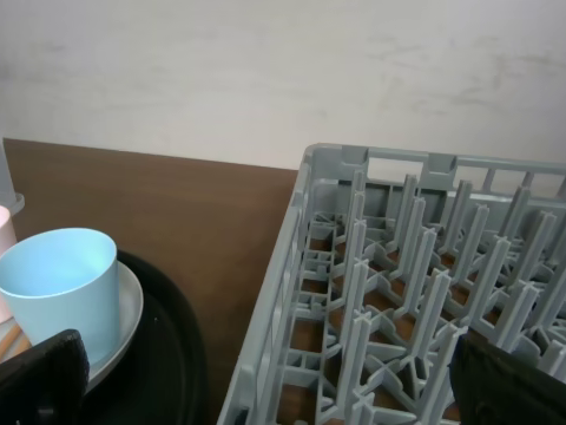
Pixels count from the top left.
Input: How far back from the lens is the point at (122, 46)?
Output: 59.6 centimeters
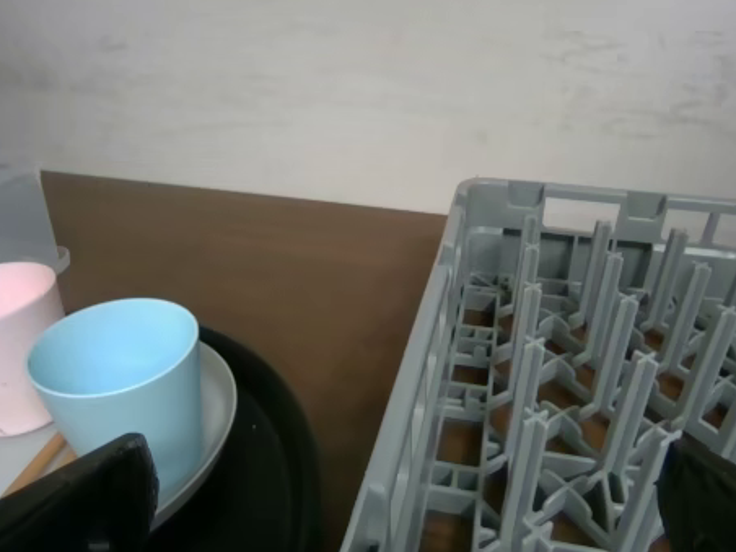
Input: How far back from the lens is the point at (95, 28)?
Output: 65.1 centimeters
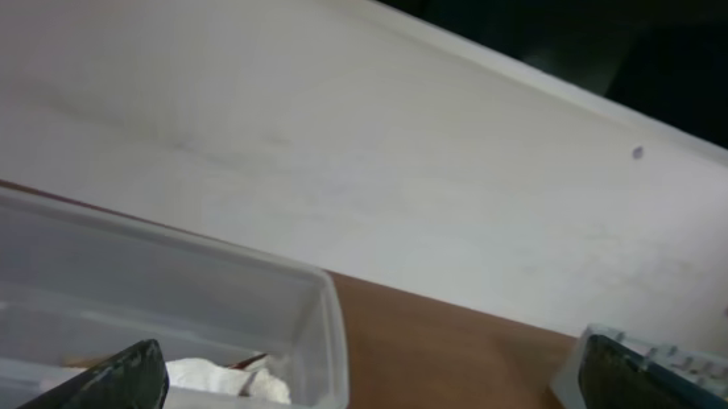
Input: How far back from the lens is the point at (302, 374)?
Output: 40.9 centimeters
